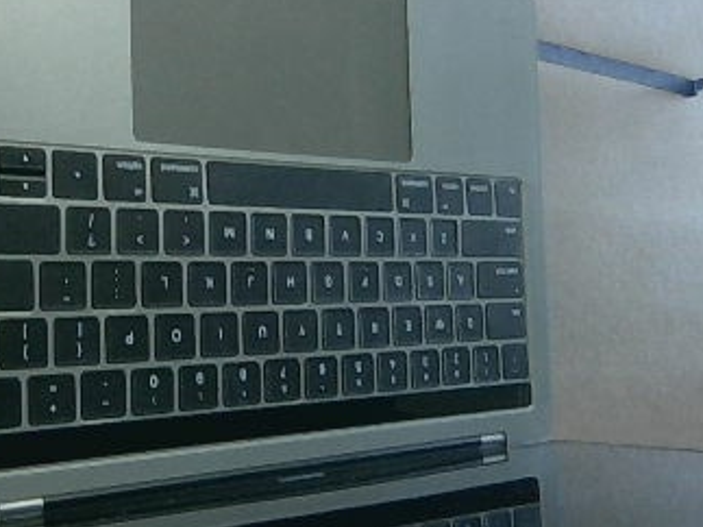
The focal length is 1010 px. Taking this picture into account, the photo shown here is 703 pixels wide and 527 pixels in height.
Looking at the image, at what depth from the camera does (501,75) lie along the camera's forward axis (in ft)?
1.577

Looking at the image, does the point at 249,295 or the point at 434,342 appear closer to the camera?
the point at 249,295

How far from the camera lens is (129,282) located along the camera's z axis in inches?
13.69

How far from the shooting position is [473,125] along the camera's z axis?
0.466 metres

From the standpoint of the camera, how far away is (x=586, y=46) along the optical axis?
21.14 inches

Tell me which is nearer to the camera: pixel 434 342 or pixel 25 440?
pixel 25 440

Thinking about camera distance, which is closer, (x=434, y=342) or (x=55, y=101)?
(x=55, y=101)

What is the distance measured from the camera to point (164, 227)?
358mm

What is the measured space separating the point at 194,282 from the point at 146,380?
4.0cm

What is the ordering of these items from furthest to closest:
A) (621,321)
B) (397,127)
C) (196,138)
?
(621,321), (397,127), (196,138)

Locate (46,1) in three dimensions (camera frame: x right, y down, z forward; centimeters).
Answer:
(-10.3, -8.9, 33.2)

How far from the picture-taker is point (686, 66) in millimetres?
596

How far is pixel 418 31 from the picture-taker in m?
0.447

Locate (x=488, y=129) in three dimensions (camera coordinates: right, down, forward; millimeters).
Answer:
(62, -62, 472)

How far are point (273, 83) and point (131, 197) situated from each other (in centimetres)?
7.9

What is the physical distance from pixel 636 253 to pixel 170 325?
29.4cm

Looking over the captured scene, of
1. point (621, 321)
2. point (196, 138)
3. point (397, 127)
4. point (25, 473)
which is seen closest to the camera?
point (25, 473)

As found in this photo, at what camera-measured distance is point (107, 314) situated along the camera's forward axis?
34.2 centimetres

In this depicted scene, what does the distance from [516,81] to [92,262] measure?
0.783ft

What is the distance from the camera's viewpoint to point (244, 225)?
0.381 metres

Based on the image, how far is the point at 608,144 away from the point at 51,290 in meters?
0.325

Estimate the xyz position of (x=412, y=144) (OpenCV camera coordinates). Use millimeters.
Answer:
(26, -51, 440)

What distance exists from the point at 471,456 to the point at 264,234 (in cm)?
14.4
